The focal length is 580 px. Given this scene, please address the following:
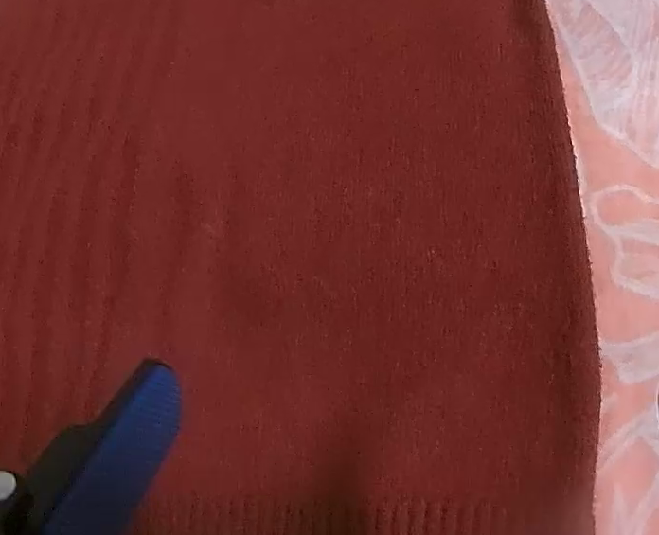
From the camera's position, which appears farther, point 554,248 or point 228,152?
point 228,152

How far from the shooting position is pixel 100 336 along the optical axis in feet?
0.95

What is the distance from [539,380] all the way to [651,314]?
0.06m

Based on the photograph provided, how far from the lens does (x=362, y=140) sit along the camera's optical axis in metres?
0.29

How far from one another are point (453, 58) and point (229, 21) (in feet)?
0.51

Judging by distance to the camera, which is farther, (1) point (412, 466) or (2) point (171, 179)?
(2) point (171, 179)

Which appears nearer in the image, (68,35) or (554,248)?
(554,248)

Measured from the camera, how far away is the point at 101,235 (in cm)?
31.0

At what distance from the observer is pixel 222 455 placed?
0.25 meters

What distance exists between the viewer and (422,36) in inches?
11.90

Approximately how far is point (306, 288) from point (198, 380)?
6.8cm

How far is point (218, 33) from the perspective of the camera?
350 mm

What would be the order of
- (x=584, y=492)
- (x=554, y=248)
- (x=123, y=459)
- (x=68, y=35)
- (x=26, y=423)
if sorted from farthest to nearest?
(x=68, y=35), (x=26, y=423), (x=554, y=248), (x=584, y=492), (x=123, y=459)

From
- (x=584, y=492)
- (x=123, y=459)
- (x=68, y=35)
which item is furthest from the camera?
(x=68, y=35)

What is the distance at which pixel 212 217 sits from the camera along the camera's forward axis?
29.7 centimetres

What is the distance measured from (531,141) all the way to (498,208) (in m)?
0.04

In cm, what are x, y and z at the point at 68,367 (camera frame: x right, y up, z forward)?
(-14.1, -5.6, 28.6)

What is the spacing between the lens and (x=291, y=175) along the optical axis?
0.29m

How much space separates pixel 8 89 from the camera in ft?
1.27

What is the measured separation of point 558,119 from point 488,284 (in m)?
0.09

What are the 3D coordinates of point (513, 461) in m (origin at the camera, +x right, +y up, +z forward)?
(0.070, -0.078, 0.212)

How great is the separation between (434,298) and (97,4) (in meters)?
0.35

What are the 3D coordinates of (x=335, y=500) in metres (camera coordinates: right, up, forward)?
(0.000, -0.097, 0.228)
